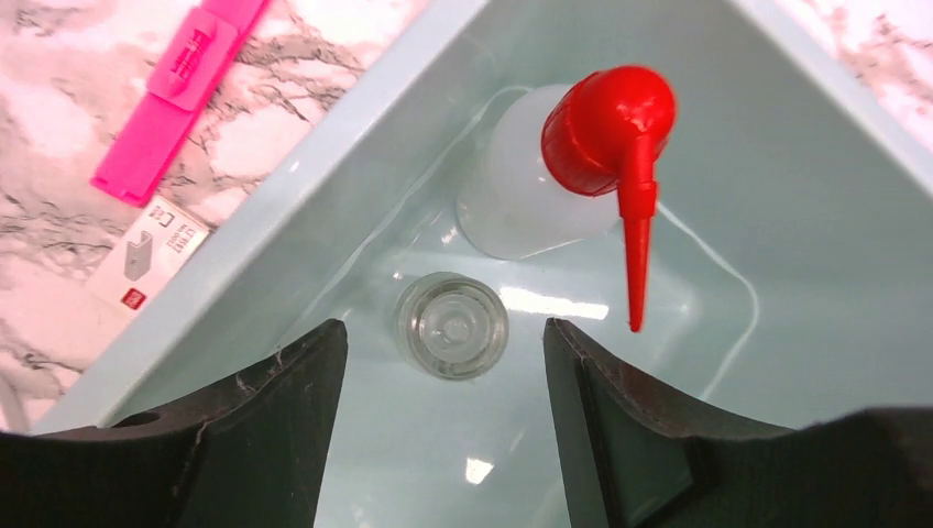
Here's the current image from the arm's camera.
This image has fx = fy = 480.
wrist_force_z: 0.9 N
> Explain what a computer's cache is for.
A cache keeps frequently used data close at hand so it can be accessed faster.
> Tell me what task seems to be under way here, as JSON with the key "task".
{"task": "picking up or placing a small clear round object in a bin"}
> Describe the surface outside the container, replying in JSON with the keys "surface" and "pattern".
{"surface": "tabletop", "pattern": "white and pinkish marble with dark veins"}
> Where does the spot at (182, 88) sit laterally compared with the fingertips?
left 135 millimeters
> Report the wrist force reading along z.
0.9 N
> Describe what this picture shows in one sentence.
A gripper with two dark fingers reaches into a pale grey-green bin holding a small clear round object and a white bottle with a red nozzle, with a bright pink strip and a small white printed item on the marbled surface outside.
